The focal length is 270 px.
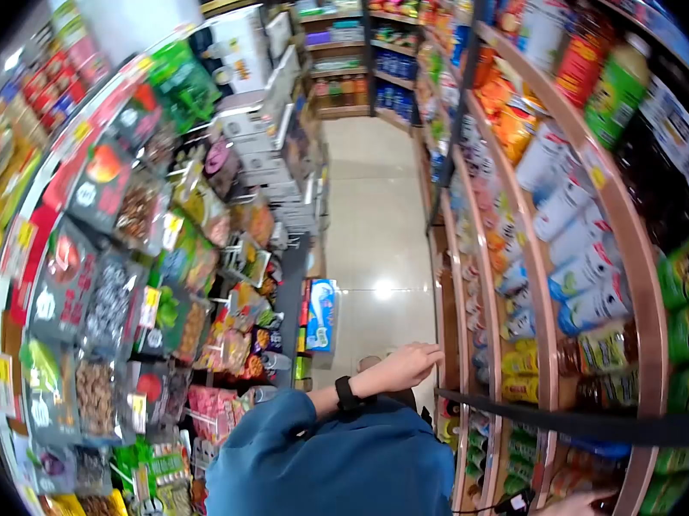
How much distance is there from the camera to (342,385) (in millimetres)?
374

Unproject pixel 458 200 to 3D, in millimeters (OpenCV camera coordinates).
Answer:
(446, -229, 962)

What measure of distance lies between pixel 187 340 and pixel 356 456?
0.486m

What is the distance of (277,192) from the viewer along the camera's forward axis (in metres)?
1.012

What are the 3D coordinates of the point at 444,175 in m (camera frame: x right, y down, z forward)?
(0.425, -0.355, 1.036)

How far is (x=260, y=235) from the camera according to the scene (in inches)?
38.81

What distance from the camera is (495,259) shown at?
65.1 cm

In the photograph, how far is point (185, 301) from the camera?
0.524 metres

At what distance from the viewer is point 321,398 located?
36.2 centimetres

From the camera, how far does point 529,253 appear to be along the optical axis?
0.431 m

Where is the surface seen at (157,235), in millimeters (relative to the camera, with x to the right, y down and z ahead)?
(-344, -42, 398)

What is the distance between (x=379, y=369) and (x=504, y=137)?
561 millimetres

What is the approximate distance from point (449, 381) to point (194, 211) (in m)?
1.133

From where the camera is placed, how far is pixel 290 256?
1.303 meters

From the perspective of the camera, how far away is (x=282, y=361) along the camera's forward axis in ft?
3.450
